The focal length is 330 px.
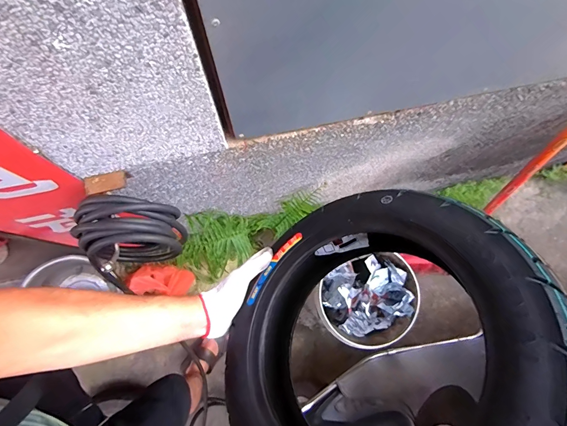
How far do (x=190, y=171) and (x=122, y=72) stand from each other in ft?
0.92

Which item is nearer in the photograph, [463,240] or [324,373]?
[463,240]

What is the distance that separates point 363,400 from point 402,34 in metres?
1.00

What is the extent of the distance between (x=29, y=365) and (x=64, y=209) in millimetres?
417

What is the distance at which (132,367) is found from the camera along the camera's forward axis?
1.30 meters

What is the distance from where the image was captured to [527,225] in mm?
1514

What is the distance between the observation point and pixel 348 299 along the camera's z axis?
42.39 inches

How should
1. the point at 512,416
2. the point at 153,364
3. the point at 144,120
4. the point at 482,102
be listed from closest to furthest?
the point at 512,416, the point at 144,120, the point at 482,102, the point at 153,364

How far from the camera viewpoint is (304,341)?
4.587 feet

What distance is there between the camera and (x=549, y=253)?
1491mm

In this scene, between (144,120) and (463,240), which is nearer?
(463,240)

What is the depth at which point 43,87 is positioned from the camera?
13.07 inches

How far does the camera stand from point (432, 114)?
1.983 ft

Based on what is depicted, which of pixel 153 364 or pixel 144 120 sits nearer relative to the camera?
pixel 144 120

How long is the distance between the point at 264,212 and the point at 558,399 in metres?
0.90

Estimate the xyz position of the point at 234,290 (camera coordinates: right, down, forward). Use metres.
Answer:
(-0.070, 0.111, 0.467)

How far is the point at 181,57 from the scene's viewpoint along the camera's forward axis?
329mm

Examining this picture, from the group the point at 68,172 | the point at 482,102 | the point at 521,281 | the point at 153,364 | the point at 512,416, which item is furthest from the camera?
the point at 153,364

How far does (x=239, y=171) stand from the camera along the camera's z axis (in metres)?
0.66

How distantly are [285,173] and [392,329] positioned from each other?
0.68 metres

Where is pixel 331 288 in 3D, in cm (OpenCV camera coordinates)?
(16.1, 25.3, 109.0)

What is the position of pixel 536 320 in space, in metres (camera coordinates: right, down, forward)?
(0.206, 0.087, 0.265)

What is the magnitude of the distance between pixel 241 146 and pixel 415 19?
35.4 centimetres
